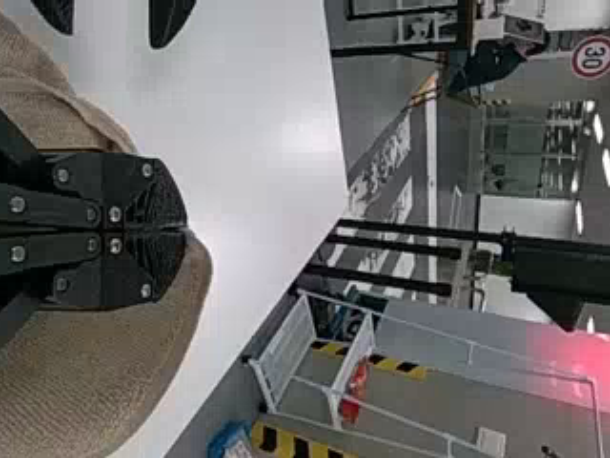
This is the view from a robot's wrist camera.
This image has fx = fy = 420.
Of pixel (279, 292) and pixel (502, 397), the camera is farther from pixel (502, 397).
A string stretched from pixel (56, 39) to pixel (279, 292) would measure 18.6 in.
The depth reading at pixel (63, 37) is 13.7 in.
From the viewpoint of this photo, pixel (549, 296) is 73.9 in away.
